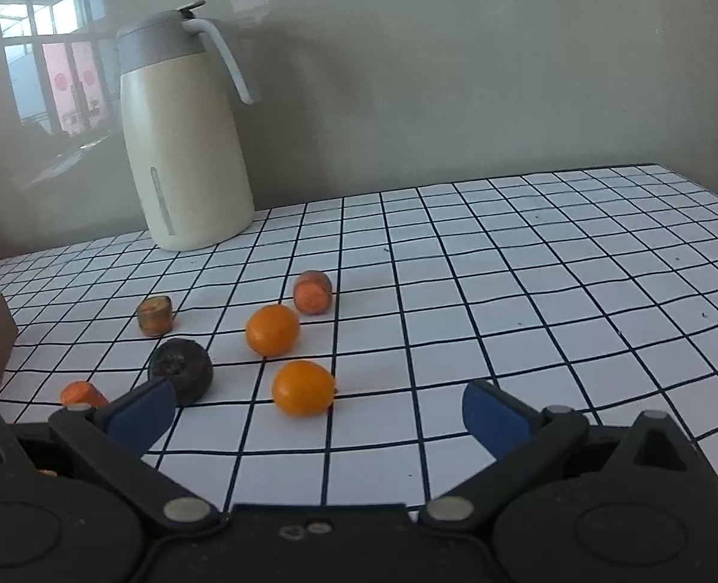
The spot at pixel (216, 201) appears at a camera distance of 463 millimetres.
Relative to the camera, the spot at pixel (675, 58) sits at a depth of 479 millimetres.
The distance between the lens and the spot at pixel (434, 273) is 360 millimetres.
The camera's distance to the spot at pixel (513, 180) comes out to 533 millimetres.
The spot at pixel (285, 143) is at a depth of 553 millimetres.
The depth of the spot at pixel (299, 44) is 493 millimetres.
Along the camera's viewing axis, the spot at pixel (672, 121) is 525 millimetres out.
